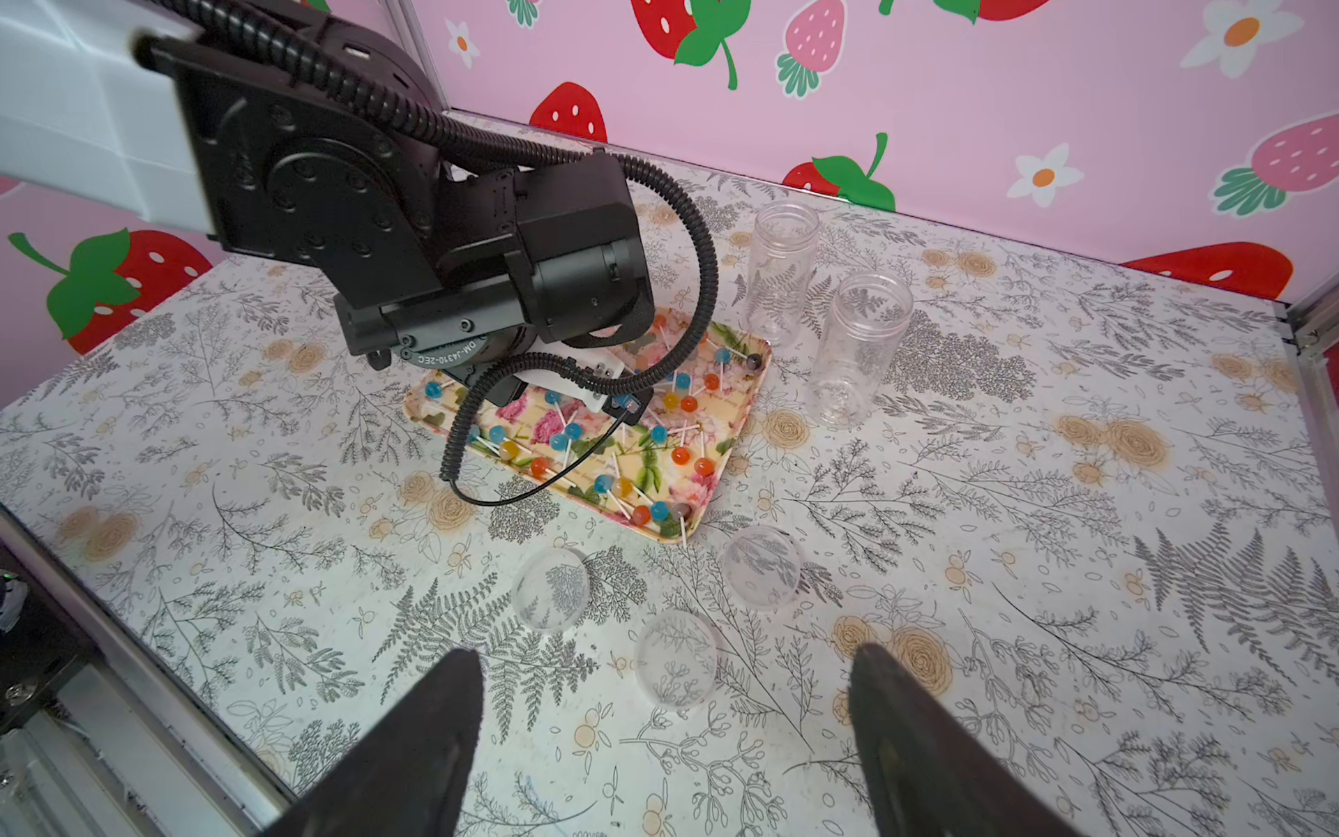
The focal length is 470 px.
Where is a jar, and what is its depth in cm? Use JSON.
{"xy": [867, 321], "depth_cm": 34.3}
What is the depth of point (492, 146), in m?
0.190
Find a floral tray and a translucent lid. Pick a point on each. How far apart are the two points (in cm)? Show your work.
Floral tray: at (667, 480), depth ≈ 38.8 cm
Translucent lid: at (551, 591), depth ≈ 34.7 cm
Gap across the image ≈ 11.2 cm
Depth gap = 38.8 − 34.7 = 4.1 cm
Total distance = √(gap across the image² + depth gap²) = √(11.2² + 4.1²) = 11.9 cm
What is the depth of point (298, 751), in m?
0.301
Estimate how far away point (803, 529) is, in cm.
36.2
